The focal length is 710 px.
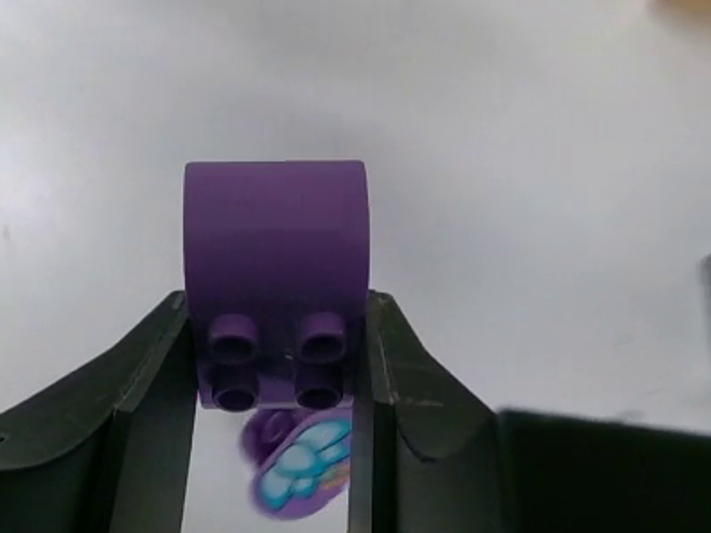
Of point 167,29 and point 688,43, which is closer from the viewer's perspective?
point 167,29

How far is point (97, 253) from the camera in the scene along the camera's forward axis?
260 mm

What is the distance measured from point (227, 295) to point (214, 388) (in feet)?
0.067

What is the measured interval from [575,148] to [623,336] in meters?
0.108

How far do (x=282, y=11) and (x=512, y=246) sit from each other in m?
0.143

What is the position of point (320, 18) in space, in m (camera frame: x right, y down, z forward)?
(-0.012, -0.088, 0.247)

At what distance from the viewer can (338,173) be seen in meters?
0.122

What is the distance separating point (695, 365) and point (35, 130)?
337 millimetres

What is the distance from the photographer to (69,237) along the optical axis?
254mm

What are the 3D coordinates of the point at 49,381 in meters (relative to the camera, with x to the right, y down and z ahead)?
(-0.125, 0.047, 0.278)

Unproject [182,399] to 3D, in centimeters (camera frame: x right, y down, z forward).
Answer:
(-2.8, 2.1, 11.2)

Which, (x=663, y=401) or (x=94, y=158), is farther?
(x=663, y=401)

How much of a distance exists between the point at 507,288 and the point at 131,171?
0.172 m

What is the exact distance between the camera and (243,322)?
11.9 centimetres

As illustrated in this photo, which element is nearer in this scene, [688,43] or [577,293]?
[688,43]

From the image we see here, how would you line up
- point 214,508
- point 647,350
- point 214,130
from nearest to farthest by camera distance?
point 214,130 → point 214,508 → point 647,350

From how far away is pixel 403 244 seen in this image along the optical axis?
298 mm

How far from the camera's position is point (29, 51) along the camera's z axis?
222 mm

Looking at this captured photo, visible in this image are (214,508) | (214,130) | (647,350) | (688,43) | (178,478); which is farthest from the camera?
(647,350)

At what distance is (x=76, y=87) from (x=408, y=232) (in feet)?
0.466

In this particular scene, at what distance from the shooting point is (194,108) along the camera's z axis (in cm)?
24.7

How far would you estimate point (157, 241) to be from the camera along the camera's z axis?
0.871ft

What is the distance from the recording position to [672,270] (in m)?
0.349
